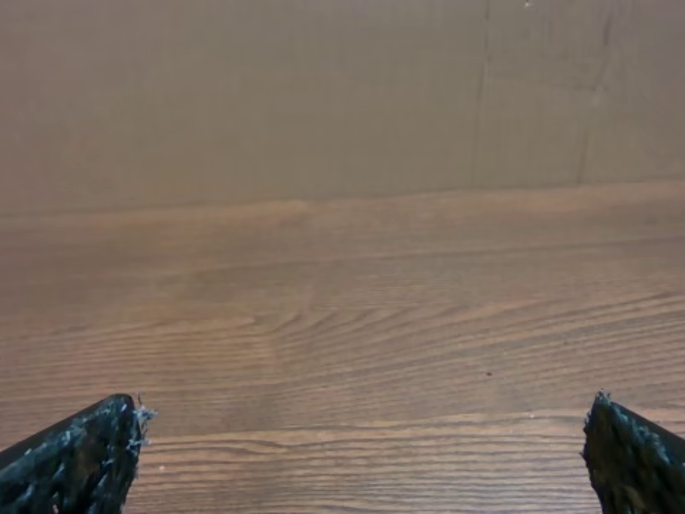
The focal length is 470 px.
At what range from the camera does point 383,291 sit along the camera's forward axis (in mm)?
425

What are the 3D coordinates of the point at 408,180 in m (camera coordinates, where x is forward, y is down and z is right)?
(0.615, -0.102, 0.089)

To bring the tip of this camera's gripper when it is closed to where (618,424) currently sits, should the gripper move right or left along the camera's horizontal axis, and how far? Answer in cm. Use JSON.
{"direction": "right", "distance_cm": 4.6}

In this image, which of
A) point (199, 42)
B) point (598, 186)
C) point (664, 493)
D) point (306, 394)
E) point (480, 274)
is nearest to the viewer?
point (664, 493)

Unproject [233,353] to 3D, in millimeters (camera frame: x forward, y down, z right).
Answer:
(369, 76, -85)

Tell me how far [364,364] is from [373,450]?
7.5 cm

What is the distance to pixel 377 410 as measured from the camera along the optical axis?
30.9 centimetres

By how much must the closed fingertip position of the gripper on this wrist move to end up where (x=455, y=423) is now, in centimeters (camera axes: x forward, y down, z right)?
(19.9, 7.3, 6.9)

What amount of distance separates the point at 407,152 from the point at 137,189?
0.358m

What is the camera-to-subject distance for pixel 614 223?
1.666ft

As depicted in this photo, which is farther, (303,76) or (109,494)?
(303,76)

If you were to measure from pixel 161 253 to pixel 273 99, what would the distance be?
22.5cm

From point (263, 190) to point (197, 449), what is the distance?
39.1cm

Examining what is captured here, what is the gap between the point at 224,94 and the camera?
56.7 cm

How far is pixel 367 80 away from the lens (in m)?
0.556

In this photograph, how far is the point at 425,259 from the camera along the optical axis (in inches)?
18.52

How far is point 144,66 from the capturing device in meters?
0.554

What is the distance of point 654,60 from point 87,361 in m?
0.681

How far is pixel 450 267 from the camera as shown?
45.3 centimetres

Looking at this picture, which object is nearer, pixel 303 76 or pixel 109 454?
pixel 109 454

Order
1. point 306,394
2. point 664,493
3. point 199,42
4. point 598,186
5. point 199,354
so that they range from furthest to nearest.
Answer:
point 598,186 > point 199,42 > point 199,354 > point 306,394 > point 664,493

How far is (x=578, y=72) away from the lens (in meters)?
0.546

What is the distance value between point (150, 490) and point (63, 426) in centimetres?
23.1

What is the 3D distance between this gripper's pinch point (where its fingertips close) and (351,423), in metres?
0.219

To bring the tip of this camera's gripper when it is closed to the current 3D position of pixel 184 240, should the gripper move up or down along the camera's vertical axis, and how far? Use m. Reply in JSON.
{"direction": "up", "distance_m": 0.053}

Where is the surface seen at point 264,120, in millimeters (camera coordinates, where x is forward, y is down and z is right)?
(581, -169, -96)
